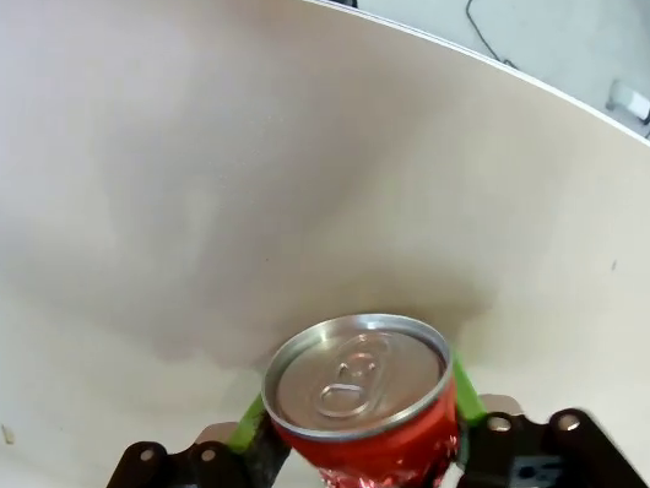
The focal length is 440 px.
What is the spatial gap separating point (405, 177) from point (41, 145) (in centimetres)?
11.0

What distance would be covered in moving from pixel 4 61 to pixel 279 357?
0.127 metres

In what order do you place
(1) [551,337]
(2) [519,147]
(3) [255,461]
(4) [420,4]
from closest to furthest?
(3) [255,461] → (2) [519,147] → (1) [551,337] → (4) [420,4]

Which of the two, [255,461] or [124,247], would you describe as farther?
[124,247]

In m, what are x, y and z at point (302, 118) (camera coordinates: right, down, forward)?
(-0.006, -0.034, 0.118)

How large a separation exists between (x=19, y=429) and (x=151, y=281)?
0.107m

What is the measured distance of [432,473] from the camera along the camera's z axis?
0.114 m

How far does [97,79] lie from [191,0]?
35 mm

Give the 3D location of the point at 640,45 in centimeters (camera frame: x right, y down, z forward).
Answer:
(89.7, -58.2, 95.9)

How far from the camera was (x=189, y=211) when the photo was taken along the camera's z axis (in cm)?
12.4

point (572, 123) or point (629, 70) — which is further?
point (629, 70)

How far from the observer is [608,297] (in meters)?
0.143

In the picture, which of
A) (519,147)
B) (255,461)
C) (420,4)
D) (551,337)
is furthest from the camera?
(420,4)

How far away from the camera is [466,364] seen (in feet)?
0.483

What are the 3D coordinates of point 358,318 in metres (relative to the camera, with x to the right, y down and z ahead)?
(0.010, 0.023, 0.136)

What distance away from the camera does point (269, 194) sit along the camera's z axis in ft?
0.407

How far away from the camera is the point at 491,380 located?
0.494 ft

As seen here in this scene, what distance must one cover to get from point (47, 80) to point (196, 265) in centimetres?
7.4

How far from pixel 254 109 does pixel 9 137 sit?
8.0 cm

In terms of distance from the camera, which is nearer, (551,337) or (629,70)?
(551,337)

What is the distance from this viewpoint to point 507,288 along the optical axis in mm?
138

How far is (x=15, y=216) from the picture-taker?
121 millimetres

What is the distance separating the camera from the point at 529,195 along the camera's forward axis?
0.421 ft
